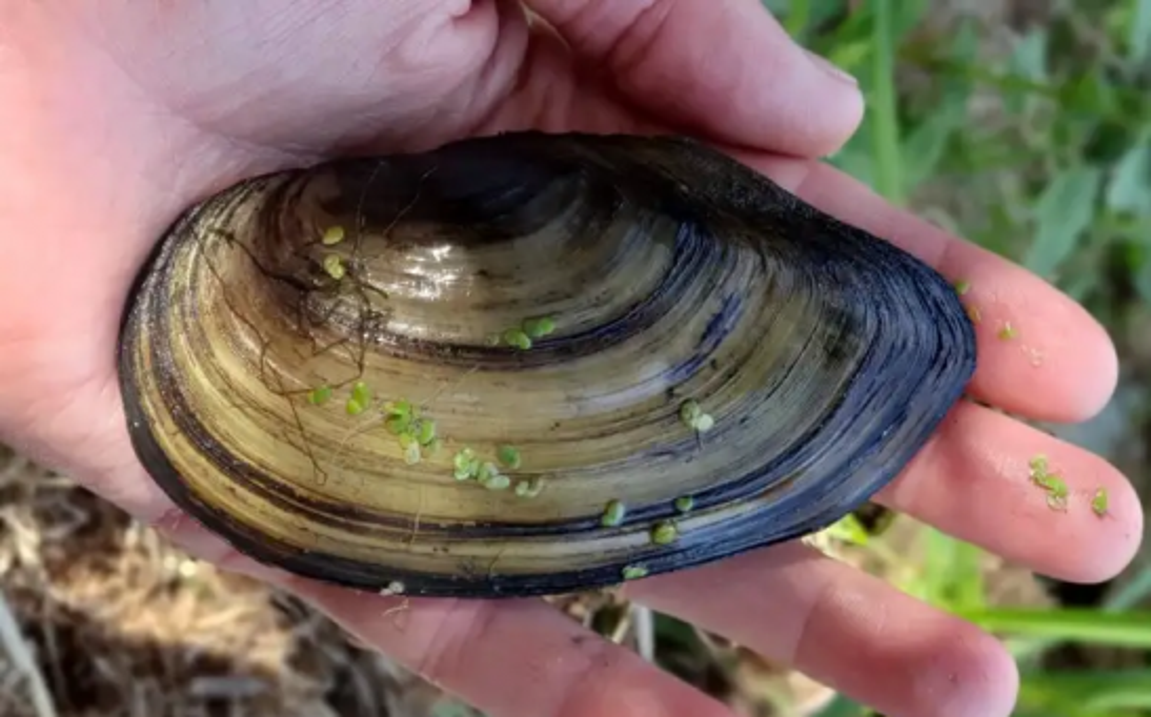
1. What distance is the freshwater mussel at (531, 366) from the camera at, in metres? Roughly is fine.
0.26 m
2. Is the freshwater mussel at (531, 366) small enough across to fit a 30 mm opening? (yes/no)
No
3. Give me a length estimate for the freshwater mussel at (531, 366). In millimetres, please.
124 mm
